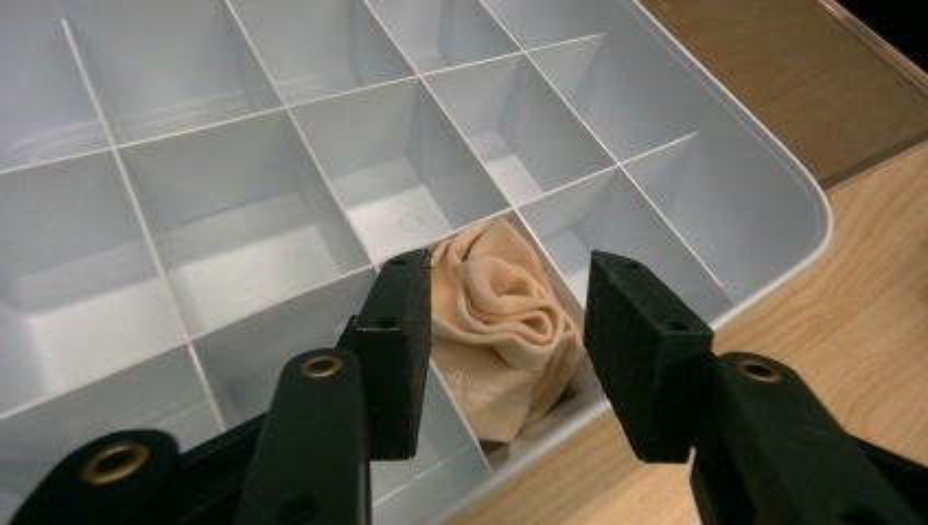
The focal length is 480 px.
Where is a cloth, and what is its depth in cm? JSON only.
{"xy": [508, 318], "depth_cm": 16.3}
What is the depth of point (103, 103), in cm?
18.9
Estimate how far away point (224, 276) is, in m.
0.21
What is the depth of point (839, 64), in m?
0.42
